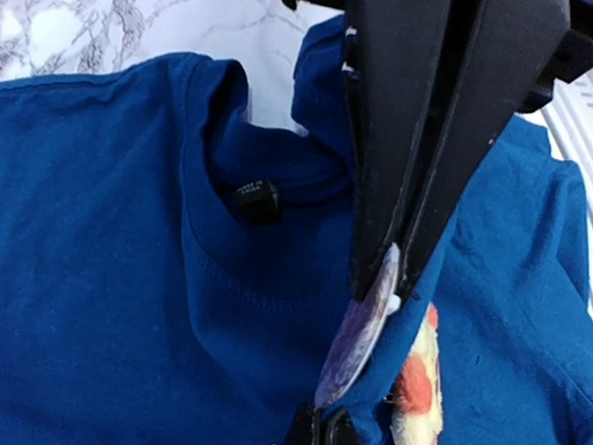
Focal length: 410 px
[request] The point at (581, 102) is how far from the camera? Tell me briefly.
[reply] The depth is 266 mm.
[request] Could you work out the distance between the point at (132, 308) and the point at (546, 162)? Tell me briefly.
[reply] My estimate is 245 mm.
[request] What's the camera depth reading for the point at (358, 50)? Tell me briefly.
[reply] About 78 mm.
[request] Can you tell how far the point at (263, 384) is from the camera? Tell me briefly.
[reply] The point at (263, 384) sits about 141 mm away.
[request] please estimate depth for the point at (465, 41)
Tell me briefly.
[reply] It's roughly 72 mm from the lens.
